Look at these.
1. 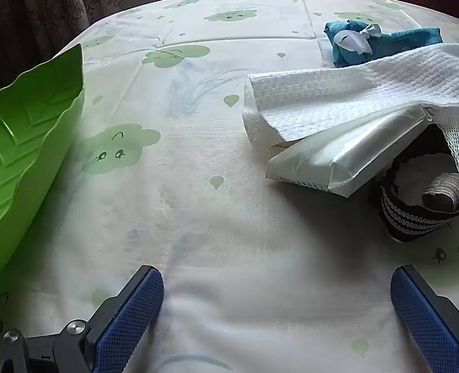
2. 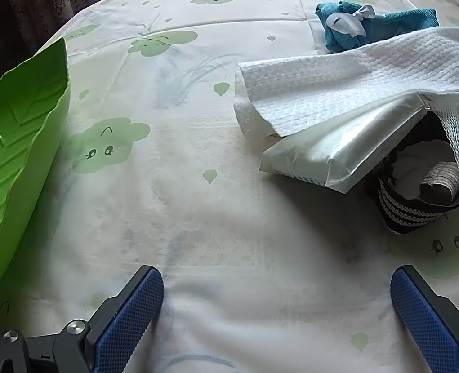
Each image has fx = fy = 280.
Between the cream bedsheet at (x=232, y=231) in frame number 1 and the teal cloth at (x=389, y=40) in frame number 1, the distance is 192 mm.
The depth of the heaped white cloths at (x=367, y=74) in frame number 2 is 135 mm.
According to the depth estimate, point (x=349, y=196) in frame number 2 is 124 mm from the camera.
